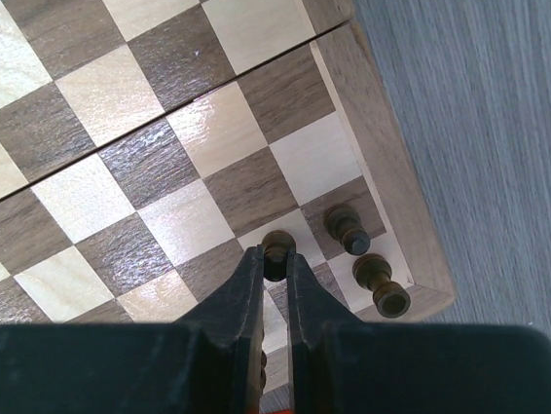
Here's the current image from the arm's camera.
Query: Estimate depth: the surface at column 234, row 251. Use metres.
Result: 0.168 metres
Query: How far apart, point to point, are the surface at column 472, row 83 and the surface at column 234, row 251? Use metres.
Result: 0.138 metres
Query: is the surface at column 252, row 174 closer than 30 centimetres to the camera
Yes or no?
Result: yes
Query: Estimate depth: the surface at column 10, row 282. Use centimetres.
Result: 16.3 centimetres
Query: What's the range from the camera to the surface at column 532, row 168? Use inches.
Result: 7.7 inches
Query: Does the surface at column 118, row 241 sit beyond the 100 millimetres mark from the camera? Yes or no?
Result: yes
